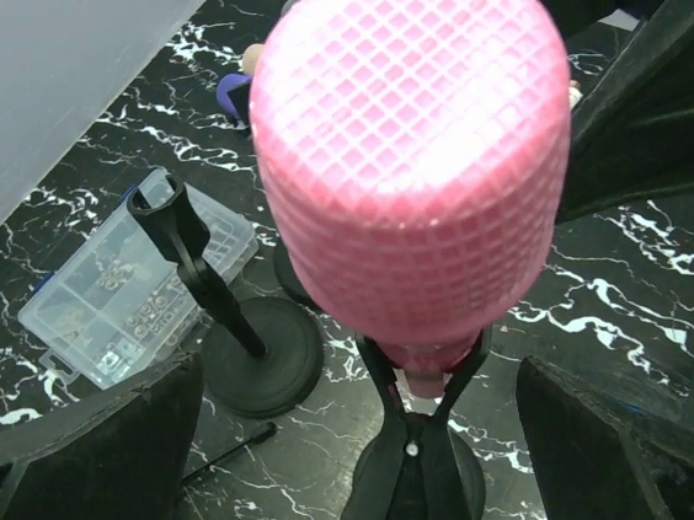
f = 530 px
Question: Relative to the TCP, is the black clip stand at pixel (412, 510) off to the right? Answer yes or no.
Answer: Yes.

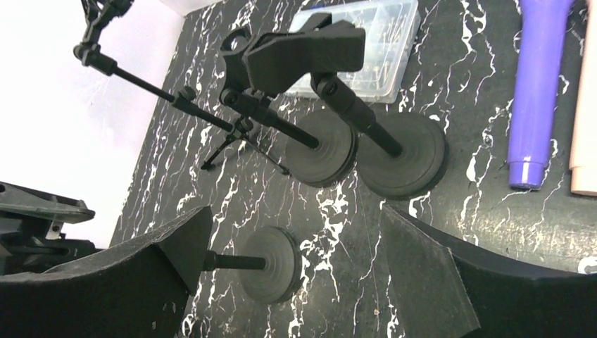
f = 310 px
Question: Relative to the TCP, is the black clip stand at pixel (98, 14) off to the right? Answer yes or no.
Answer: No.

